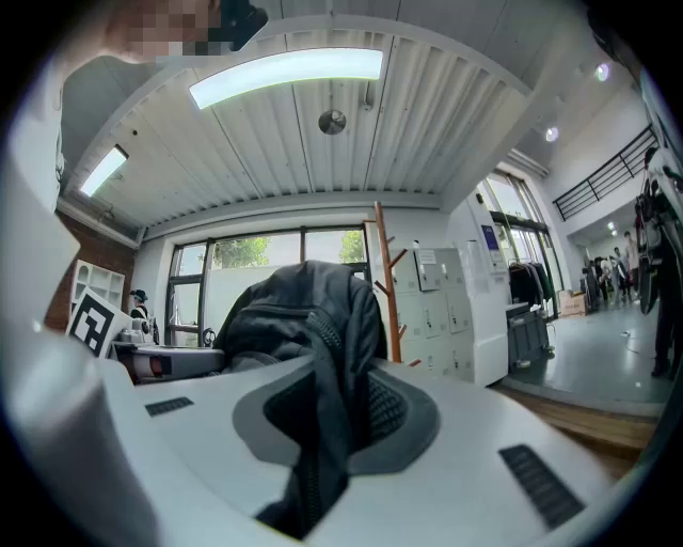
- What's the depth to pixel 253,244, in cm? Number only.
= 230.2
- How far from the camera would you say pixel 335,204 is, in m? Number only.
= 2.088
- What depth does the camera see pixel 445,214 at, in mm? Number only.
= 2286
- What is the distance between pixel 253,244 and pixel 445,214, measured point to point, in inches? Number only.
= 122.7
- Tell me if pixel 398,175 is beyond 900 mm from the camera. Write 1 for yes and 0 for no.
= 1
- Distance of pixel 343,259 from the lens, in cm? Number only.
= 231.5
